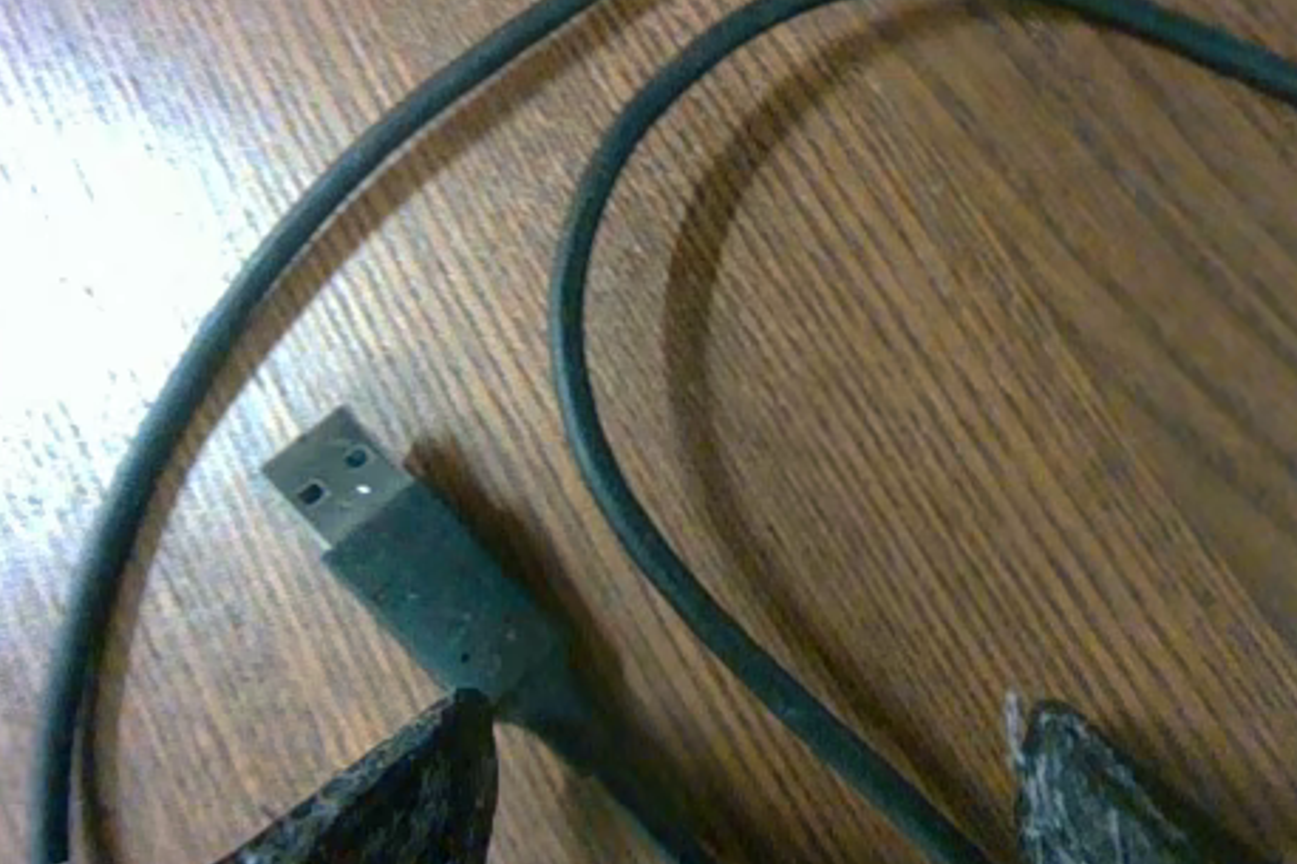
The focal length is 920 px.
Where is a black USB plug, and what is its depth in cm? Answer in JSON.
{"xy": [448, 601], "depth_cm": 10.4}
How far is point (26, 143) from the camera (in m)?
0.127
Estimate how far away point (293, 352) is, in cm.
11.8
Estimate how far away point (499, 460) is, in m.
0.113
